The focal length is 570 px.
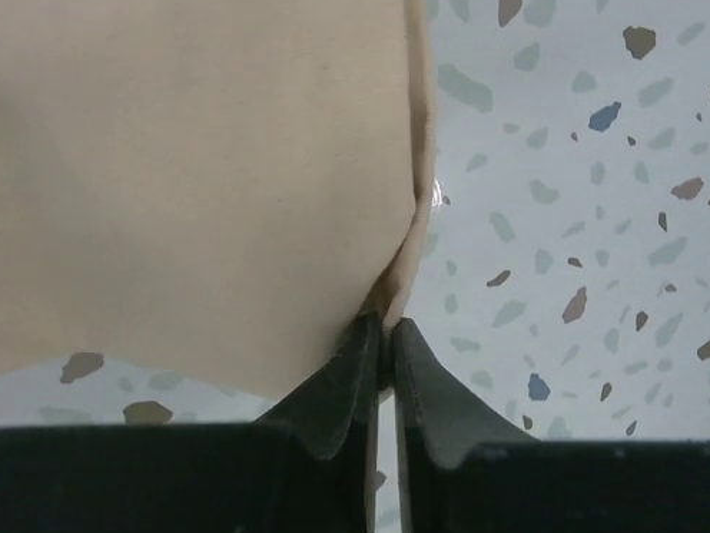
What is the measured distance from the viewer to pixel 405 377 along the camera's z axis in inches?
4.06

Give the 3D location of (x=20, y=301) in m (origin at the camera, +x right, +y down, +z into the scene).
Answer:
(-0.131, 0.014, 0.229)

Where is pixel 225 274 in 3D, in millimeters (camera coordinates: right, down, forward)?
(-53, 3, 236)

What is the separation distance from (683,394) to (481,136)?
233 millimetres

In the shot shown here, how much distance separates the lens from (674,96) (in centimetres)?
27.9

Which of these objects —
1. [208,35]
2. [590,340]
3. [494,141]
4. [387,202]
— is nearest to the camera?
[208,35]

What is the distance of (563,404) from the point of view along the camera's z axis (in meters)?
0.33

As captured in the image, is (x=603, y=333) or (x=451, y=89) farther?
(x=603, y=333)

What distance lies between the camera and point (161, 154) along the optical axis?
0.720 feet

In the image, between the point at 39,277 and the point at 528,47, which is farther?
the point at 528,47

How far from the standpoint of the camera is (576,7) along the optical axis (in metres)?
0.25

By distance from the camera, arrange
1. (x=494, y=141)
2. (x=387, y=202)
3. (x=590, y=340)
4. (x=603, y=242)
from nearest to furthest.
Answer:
(x=387, y=202) < (x=494, y=141) < (x=603, y=242) < (x=590, y=340)

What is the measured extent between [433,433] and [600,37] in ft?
0.82

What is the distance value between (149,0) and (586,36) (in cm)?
19.0

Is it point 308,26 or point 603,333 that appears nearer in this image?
point 308,26

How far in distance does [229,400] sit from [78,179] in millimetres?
122

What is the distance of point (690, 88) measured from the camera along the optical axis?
27.9 cm

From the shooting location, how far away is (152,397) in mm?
267

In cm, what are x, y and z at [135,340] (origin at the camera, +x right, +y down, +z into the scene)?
(-9.2, 3.1, 24.2)

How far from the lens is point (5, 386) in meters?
0.25

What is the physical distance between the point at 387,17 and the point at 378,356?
16.2cm

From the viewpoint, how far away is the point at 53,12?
19.8 cm

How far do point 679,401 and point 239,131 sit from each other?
324 mm
